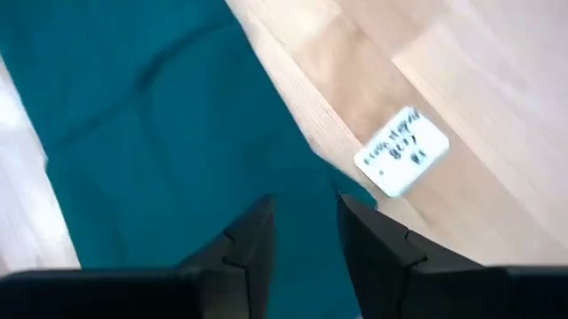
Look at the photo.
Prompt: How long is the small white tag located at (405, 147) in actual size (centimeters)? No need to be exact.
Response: Approximately 5 centimeters.

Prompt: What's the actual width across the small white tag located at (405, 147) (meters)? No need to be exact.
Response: My estimate is 0.04 meters.

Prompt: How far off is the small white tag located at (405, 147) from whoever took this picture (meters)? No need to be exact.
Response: I'd estimate 0.18 meters.

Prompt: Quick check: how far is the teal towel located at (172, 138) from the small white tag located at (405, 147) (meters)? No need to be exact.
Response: Around 0.17 meters, point to point.

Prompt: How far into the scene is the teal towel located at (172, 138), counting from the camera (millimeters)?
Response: Around 225 millimeters.

